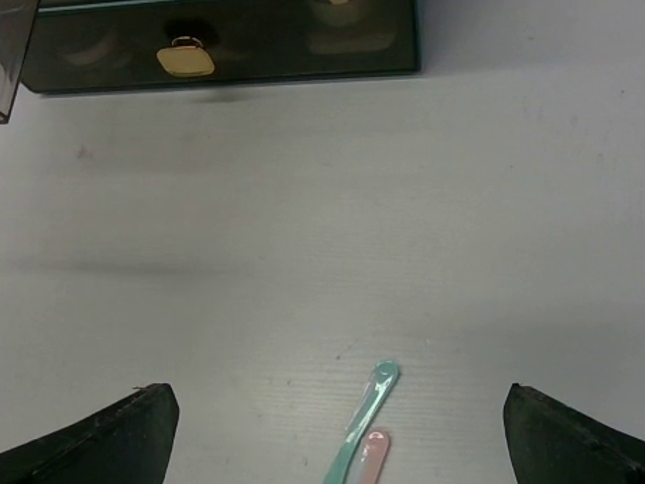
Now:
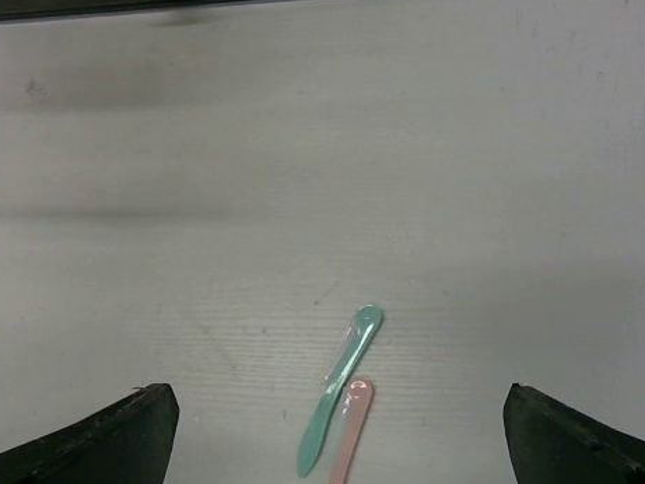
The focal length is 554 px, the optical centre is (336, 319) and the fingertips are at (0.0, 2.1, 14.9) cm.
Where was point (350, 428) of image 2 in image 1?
[368, 476]
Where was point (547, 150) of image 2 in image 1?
[552, 221]
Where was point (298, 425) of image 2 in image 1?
[319, 473]
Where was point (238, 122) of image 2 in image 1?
[269, 189]
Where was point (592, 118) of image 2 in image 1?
[593, 193]
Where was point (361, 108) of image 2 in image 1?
[382, 180]
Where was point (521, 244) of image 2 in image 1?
[528, 305]
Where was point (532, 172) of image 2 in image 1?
[538, 240]
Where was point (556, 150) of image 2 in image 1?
[560, 221]
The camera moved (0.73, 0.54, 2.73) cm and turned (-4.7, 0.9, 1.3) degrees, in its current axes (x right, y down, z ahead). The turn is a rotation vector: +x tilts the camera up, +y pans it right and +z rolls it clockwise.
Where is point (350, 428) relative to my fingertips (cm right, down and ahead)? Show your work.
Match in image 1: (368, 476)
Lens distortion: small, but the parallax is too slight for a reliable depth
Estimated depth ≈ 31.1 cm
Right of the camera = (x - centre x) · depth / focal length = (350 - 336) · 31.1 / 554 = 0.8 cm
Down from the camera = (y - centre y) · depth / focal length = (428 - 319) · 31.1 / 554 = 6.1 cm
From the fingertips = (right, down, depth) - fingertips = (0.8, 6.1, 31.1) - (0.0, 2.1, 14.9) = (0.8, 4.0, 16.2) cm
Between the fingers? no
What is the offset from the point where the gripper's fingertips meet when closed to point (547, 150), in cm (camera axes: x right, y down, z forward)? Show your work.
Match in image 1: (552, 221)
Lens distortion: small, but the parallax is too slight for a reliable depth
Estimated depth ≈ 32.1 cm
Right of the camera ≈ 12.4 cm
Down from the camera ≈ -9.9 cm
From the fingertips = (right, down, depth) - fingertips = (12.4, -9.9, 32.1) - (0.0, 2.1, 14.9) = (12.4, -12.0, 17.2) cm
Between the fingers? no
